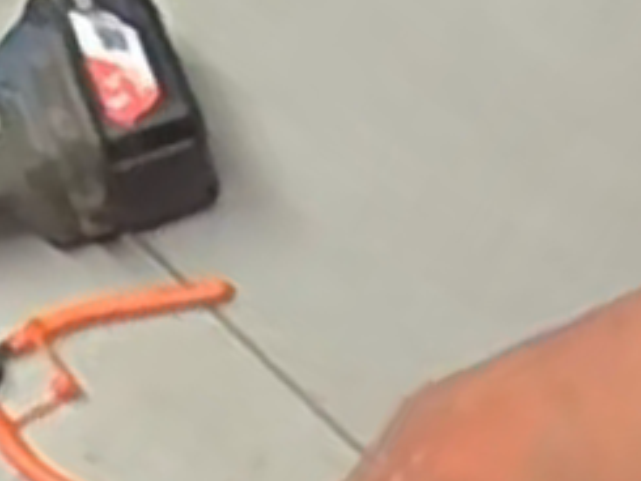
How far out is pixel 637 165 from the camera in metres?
0.983

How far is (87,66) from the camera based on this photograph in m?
0.944

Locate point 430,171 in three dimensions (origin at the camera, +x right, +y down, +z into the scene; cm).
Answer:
(5.5, -3.5, 99.8)

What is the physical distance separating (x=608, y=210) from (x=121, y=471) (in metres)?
0.265

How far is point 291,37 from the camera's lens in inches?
41.31

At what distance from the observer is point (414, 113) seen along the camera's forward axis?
3.348 ft

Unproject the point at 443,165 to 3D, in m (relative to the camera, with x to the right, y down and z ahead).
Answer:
(0.062, -0.037, 1.000)

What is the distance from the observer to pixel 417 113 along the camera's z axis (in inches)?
40.21

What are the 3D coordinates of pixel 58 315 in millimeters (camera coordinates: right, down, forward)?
(-121, 35, 949)

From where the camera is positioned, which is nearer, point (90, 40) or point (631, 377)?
point (631, 377)

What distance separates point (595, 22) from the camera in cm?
106.4

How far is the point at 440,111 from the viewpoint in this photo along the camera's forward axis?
1.021 metres

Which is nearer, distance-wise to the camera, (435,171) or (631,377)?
(631,377)

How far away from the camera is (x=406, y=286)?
0.961m

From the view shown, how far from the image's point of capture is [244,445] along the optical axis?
0.915 m

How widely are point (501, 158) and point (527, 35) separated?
86 millimetres

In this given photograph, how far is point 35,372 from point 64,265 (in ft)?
0.186

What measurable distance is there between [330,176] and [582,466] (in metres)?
0.643

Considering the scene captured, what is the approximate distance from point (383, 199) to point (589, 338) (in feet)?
2.015

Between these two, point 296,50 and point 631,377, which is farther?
point 296,50

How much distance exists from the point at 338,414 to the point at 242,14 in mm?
242
